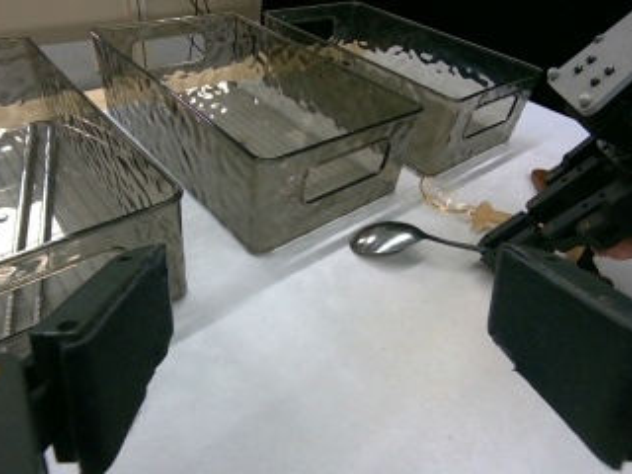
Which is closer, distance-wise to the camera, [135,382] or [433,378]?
[135,382]

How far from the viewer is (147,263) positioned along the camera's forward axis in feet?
0.276

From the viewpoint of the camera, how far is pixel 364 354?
244mm

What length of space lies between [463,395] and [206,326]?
0.146 m

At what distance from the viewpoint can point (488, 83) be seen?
0.469 meters

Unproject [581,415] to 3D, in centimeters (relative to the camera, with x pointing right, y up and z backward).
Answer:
(4.6, -3.1, -7.6)

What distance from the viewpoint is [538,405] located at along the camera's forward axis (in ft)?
0.768

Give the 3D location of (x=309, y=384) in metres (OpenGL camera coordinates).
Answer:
(-0.004, -0.077, -0.225)

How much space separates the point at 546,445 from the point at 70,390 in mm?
232

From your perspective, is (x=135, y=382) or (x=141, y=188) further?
(x=141, y=188)

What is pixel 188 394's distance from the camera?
0.212 metres

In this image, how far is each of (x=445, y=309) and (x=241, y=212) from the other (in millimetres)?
145

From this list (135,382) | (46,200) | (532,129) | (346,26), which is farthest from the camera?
(346,26)

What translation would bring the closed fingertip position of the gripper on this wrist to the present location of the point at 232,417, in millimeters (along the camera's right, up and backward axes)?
(-46, -80, -92)

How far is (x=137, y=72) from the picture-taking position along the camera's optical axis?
1.050 feet

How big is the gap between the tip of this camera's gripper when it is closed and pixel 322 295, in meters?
0.162

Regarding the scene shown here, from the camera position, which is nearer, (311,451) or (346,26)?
(311,451)

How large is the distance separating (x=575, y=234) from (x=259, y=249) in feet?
0.630

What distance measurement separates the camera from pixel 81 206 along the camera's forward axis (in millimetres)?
301

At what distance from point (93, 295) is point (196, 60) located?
17.42 inches

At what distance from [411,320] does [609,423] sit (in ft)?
0.647

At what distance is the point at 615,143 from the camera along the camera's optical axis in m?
0.245

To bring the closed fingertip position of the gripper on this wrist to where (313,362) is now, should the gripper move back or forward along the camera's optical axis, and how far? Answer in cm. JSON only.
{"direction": "forward", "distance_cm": 12.1}

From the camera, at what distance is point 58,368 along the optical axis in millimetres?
61

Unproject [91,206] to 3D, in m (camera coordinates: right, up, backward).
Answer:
(-0.162, 0.022, -0.302)

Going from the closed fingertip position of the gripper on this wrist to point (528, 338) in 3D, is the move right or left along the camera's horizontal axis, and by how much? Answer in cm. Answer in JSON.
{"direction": "right", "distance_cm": 3.8}

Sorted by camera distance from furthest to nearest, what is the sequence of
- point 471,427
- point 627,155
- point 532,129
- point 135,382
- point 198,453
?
point 532,129 > point 627,155 > point 471,427 > point 198,453 > point 135,382
